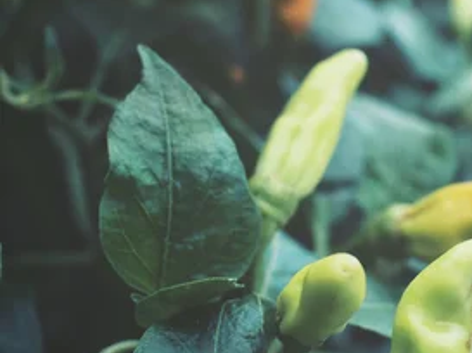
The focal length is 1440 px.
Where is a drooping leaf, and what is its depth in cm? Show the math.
Location: (173, 194)
Endpoints: (153, 52), (187, 305)
Size in pixels = √((187 - 153)² + (305 - 52)²) = 255 px
Real size ≈ 4.6 cm
Depth = focal length · real size / size in pixels = 1440 · 4.6 / 255 = 26.0 cm
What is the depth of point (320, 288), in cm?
25.0
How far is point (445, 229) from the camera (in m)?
0.30
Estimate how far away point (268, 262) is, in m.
0.29
